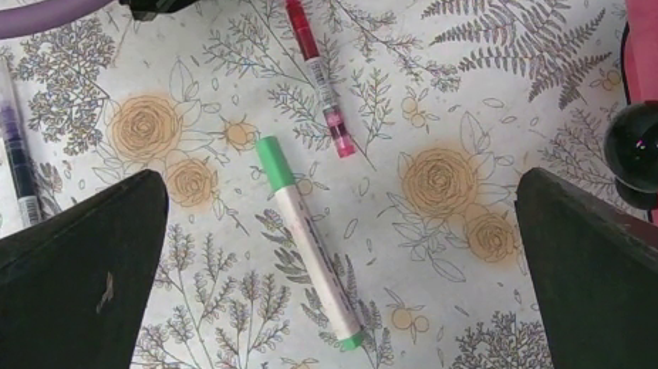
In a left-right flipped copy of this picture, which side would the green-capped white marker at pixel (336, 305) be on relative to the blue marker at pixel (0, 90), right or left?
left
Tapping the blue marker at pixel (0, 90) on its right side as the camera sees it: will that move the blue marker at pixel (0, 90) away from the green-capped white marker at pixel (336, 305)?
yes
